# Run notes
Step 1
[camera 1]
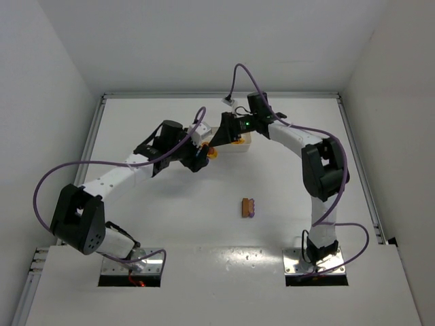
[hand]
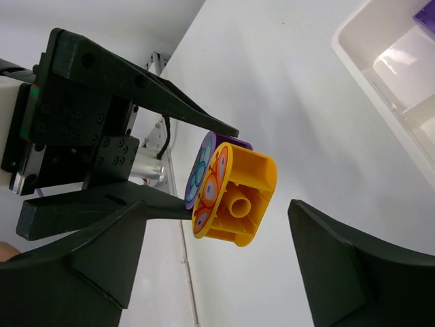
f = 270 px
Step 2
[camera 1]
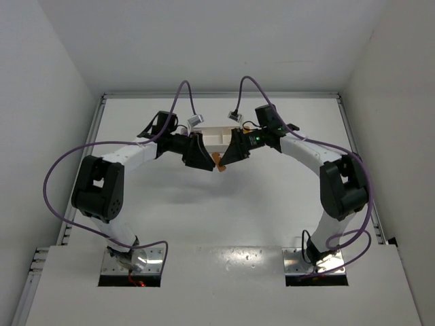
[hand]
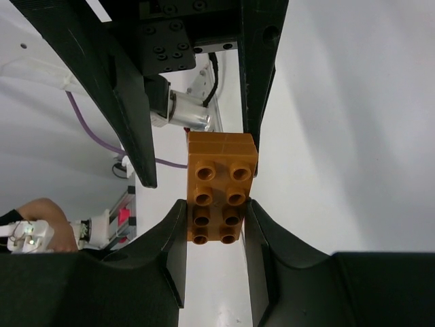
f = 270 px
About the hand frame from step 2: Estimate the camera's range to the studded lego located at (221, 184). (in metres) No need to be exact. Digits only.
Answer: 0.13
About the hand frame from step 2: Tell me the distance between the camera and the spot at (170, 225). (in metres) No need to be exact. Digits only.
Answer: 0.10
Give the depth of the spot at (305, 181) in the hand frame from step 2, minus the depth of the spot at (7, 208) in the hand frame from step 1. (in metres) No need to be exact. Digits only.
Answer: -0.82
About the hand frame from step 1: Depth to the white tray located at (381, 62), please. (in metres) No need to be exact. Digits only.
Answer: 0.25
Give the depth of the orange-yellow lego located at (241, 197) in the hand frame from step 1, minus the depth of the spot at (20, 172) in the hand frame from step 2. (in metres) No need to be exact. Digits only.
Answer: -1.17
